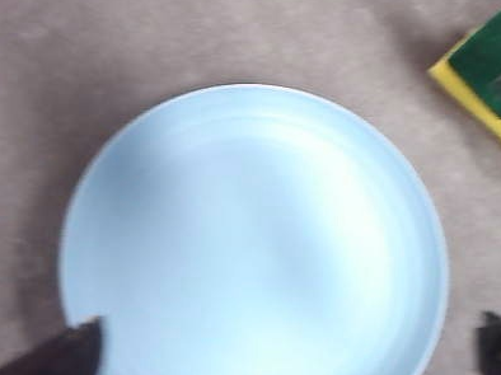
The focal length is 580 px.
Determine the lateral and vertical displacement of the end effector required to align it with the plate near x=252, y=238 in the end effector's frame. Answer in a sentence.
Move 2.3 cm to the left and 5.5 cm down.
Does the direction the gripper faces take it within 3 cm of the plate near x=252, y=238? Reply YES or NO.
NO
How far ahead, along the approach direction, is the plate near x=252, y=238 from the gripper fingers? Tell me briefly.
18.9 cm ahead.
